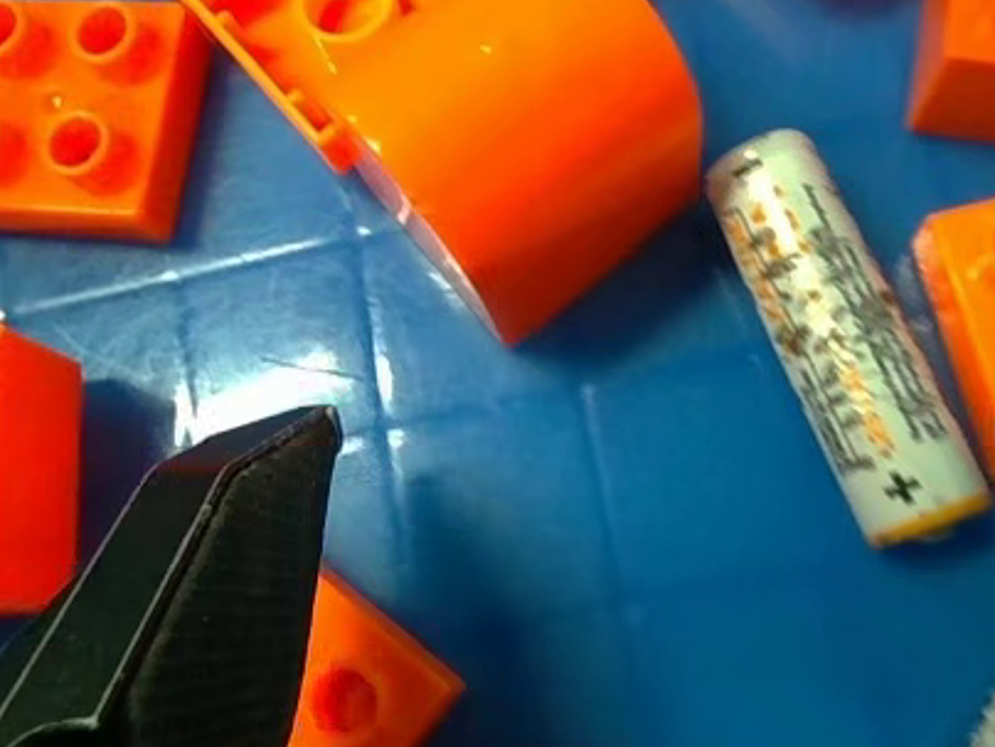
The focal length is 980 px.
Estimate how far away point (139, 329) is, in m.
0.129
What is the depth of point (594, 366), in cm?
12.1
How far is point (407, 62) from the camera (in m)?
0.100
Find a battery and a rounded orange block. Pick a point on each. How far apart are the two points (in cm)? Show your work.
Battery: pixel (892, 442), depth: about 10.6 cm
Rounded orange block: pixel (560, 156), depth: about 10.2 cm
Gap in the image plane: about 4.7 cm
Depth gap = 10.6 - 10.2 = 0.4 cm
Straight-line distance = sqrt(gap in the image plane^2 + depth gap^2) = sqrt(4.7^2 + 0.4^2) = 4.7 cm
